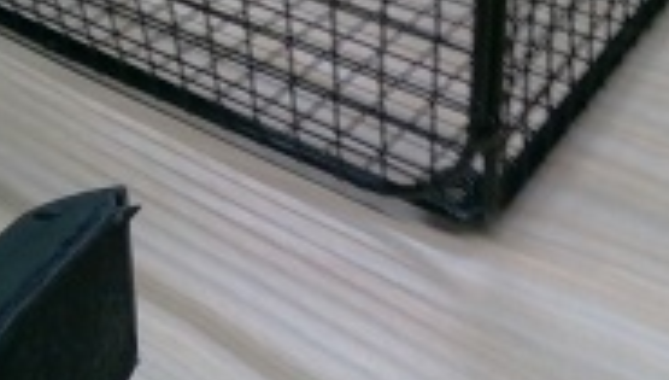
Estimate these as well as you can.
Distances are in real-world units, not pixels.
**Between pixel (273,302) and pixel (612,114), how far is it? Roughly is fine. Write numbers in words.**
eleven centimetres

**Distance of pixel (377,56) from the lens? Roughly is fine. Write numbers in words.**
twenty-five centimetres

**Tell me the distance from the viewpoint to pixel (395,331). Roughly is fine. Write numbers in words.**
seventeen centimetres

